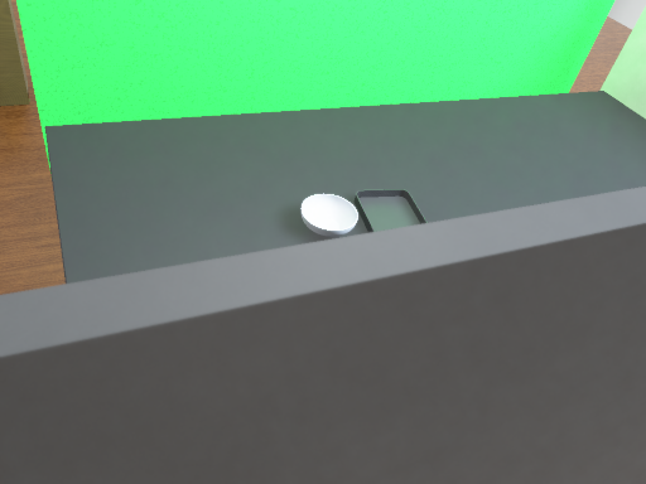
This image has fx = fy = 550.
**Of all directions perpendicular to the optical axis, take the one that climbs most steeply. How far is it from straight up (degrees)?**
41

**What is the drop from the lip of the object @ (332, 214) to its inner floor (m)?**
0.03

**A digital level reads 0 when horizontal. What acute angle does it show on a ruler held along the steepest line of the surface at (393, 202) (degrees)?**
3

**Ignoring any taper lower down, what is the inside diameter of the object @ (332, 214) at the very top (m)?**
0.09

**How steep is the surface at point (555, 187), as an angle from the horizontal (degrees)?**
0

